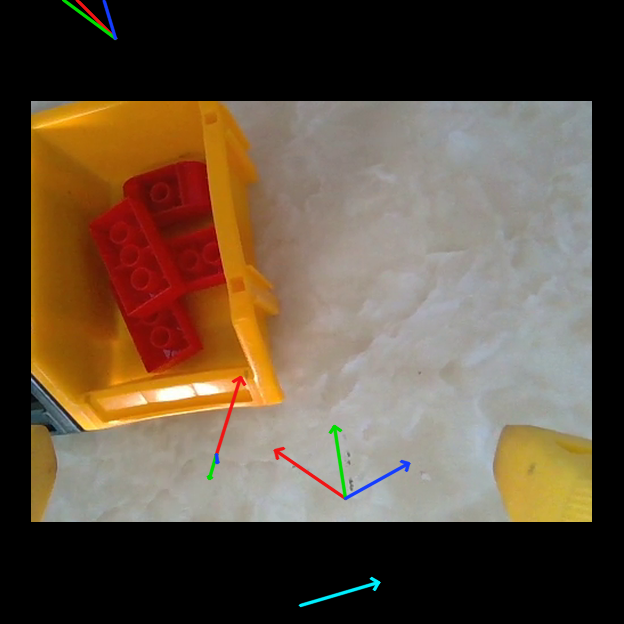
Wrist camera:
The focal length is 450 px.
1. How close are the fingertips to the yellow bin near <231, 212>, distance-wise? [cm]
14.3
